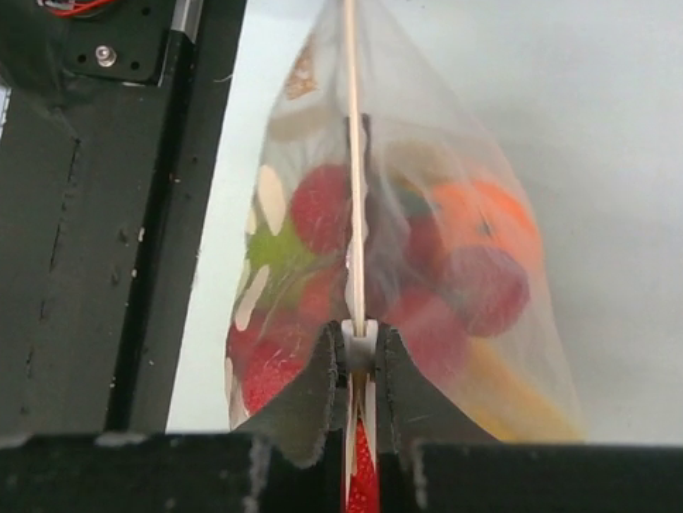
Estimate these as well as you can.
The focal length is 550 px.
Q1. camera to the point at [76, 75] distance pls
[a] 89.2 cm [b] 41.1 cm [c] 193.2 cm
A1. b

Q2. What's the z-distance of the point at [141, 411] from the camera?
[a] 23.1 cm [b] 39.1 cm
A2. b

Q3. Checking: how far is the point at [160, 283] from my camera right now?
[a] 150.5 cm [b] 77.5 cm [c] 39.9 cm [d] 292.3 cm
A3. c

